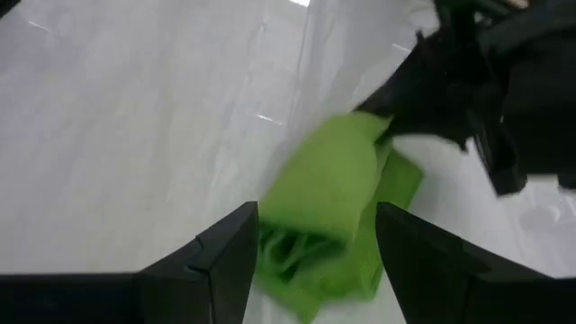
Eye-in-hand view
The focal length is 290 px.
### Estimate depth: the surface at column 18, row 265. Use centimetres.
13 cm

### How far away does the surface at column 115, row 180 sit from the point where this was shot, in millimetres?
159 mm

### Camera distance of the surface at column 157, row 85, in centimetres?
20 cm

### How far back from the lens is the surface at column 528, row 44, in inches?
6 in

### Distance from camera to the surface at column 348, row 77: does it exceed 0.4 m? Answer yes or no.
No

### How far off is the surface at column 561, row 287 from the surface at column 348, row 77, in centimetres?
26 cm

